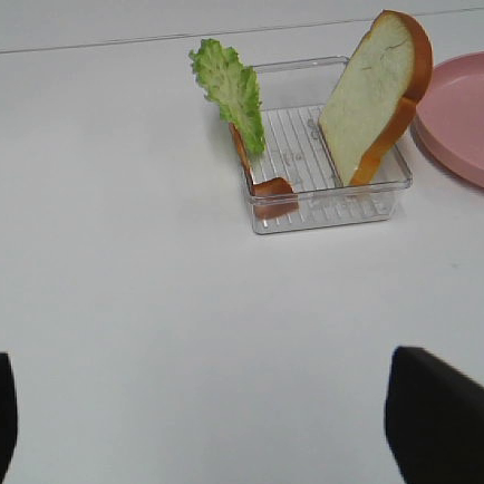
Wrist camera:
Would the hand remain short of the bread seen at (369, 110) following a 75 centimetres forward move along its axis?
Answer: no
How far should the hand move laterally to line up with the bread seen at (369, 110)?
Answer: 15.0 centimetres right
